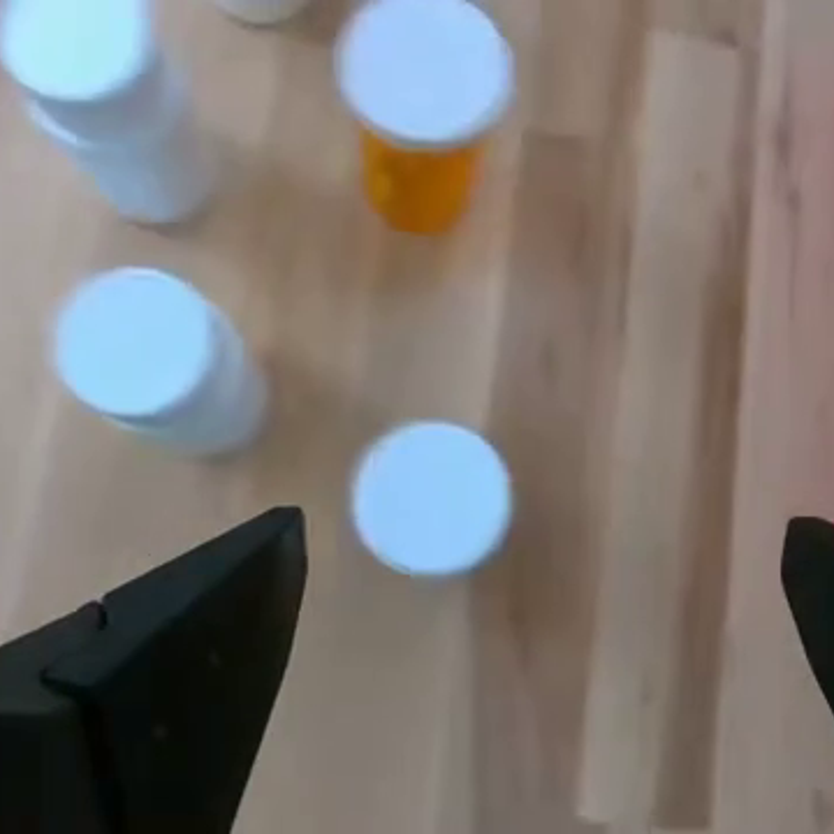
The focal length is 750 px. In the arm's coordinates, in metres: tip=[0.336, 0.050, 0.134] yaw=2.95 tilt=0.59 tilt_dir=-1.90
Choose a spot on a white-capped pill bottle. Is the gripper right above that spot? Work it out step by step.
White-capped pill bottle: pixel (432, 496)
Spot straight below the gripper: (484, 581)
Error right in the picture ~ -0.019 m
Error up in the picture ~ 0.018 m
Picture right, in the arm's axes = (cos(yaw), sin(yaw)) = (cos(2.95), sin(2.95)) = (-0.982, 0.190)
Picture up, in the arm's axes = (-sin(yaw), cos(yaw)) = (-0.190, -0.982)
Move = error right * picture right + error up * picture up = -0.019 * (-0.982, 0.190) + 0.018 * (-0.190, -0.982) = (0.015, -0.021) m
Target = tip + move = (0.336, 0.050) + (0.015, -0.021) = (0.351, 0.029) m
Length of the move = sqrt(0.015**2 + (-0.021)**2) = 0.026 m
Lined up (within 0.02 m)? 0.026 >= 0.02, so no
